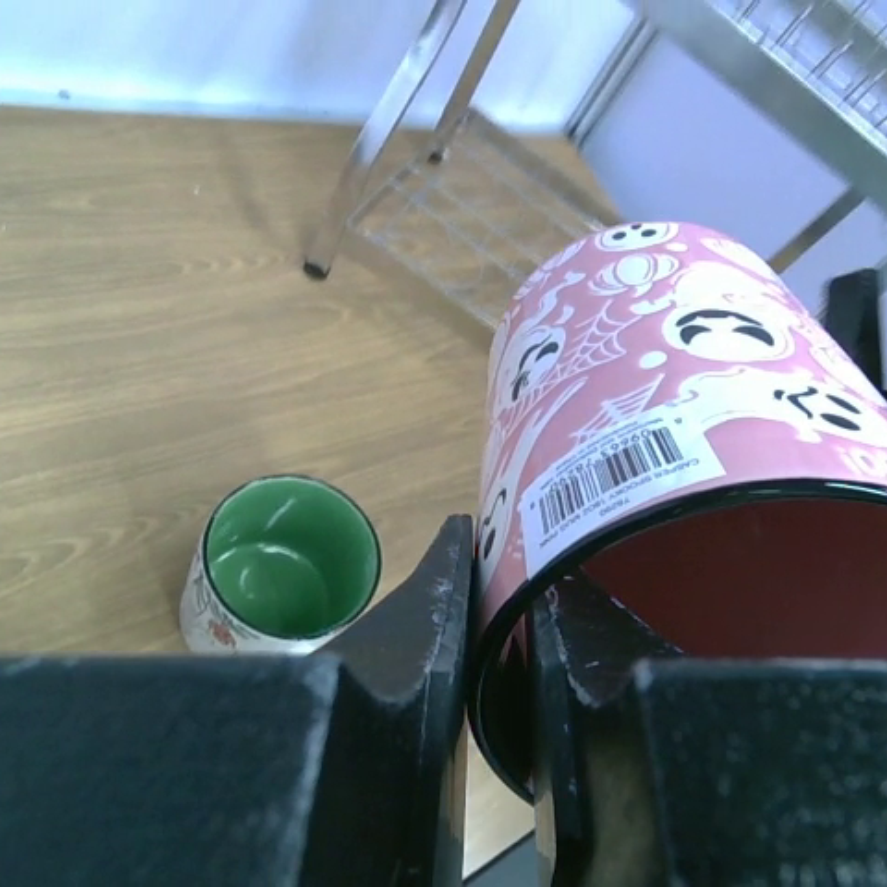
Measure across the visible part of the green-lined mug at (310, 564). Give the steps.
Real size ≈ 10.3 cm
Edges: (193, 562), (380, 566)
Size in pixels = √((380 − 193)² + (566 − 562)²) = 187 px
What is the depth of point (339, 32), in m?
0.72
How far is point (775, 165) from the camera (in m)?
0.85
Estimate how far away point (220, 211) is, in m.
0.65
